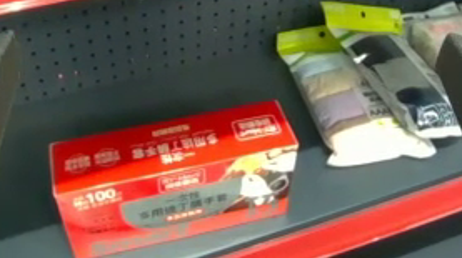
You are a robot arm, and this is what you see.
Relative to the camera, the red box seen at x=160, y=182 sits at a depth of 50.1 cm.
